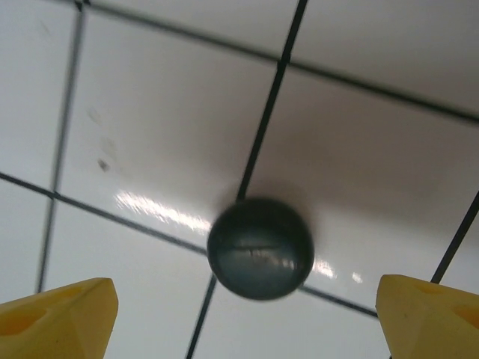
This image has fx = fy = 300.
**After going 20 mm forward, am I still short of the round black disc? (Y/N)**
Y

